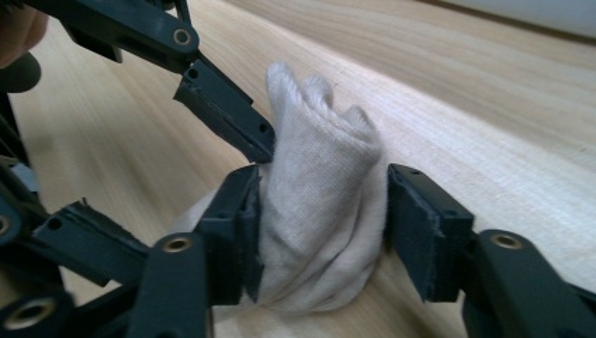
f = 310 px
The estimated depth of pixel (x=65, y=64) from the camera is 26.4 centimetres.
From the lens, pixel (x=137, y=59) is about 22.4 centimetres away.
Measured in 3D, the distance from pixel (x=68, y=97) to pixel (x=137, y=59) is 6.5 centimetres.
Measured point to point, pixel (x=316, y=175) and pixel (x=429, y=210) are 2.7 centimetres apart.
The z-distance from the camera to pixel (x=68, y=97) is 23.4 centimetres.
